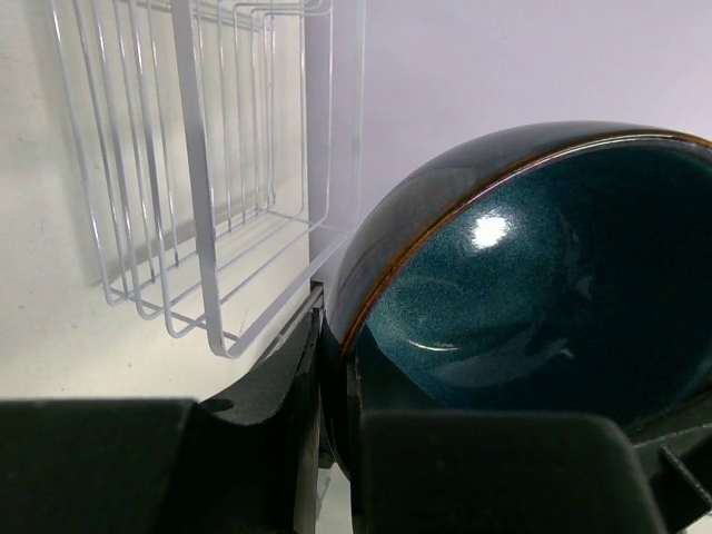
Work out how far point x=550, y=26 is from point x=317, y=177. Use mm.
376 mm

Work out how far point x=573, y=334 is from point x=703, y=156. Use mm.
92 mm

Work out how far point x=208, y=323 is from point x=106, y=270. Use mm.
111 mm

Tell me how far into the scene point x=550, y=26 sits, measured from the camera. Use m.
0.551 m

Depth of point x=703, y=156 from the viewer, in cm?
11.1 cm

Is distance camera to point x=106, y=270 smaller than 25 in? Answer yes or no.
yes

